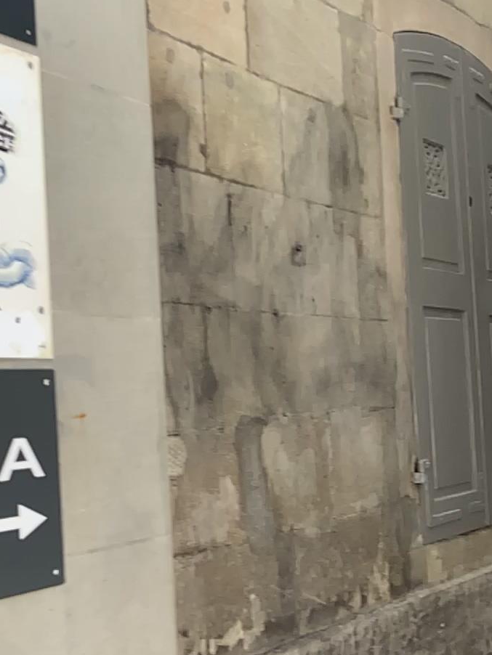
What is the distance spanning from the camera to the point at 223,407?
284cm

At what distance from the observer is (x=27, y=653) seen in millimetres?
2071

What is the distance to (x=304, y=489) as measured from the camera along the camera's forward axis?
313 centimetres

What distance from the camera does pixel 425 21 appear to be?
13.2 ft

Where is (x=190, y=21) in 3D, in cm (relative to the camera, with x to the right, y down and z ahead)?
(-13, -74, 285)

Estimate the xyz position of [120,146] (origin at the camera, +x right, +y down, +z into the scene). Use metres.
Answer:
(-0.26, -0.38, 2.43)

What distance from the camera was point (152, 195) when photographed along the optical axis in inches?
102

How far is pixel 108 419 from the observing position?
7.64 ft

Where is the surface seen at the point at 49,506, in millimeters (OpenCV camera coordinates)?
(-365, 332, 2151)

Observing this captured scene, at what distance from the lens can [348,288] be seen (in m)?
3.42

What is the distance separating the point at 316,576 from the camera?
313 centimetres

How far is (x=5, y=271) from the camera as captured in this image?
210cm

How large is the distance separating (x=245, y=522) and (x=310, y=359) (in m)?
0.55
